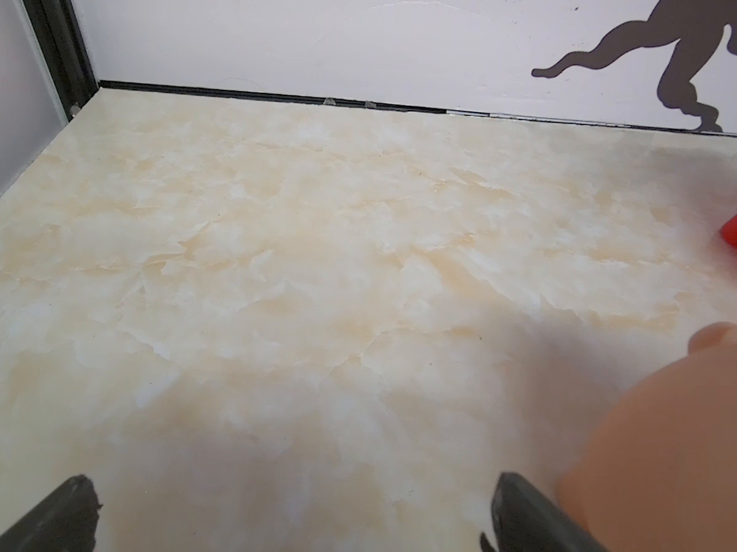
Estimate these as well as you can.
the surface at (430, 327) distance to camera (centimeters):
24.2
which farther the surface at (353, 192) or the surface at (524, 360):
surface at (353, 192)
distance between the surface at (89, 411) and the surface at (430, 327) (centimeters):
18.0
